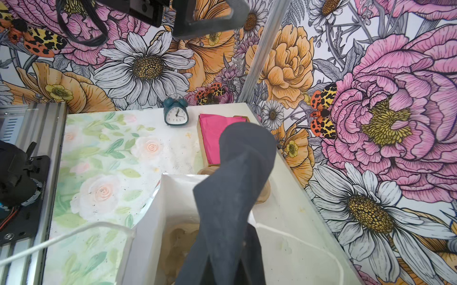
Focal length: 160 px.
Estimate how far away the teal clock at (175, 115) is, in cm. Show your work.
True size ≈ 9.0 cm
Edges: (175, 99), (176, 125)
Apparent size = sqrt((176 - 175)^2 + (125 - 99)^2) = 26 px
Depth = focal length * true size / apparent size = 160 * 9.0 / 26 = 55.4 cm
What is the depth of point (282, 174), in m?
0.603
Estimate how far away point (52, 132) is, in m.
0.479
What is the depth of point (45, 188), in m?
0.393
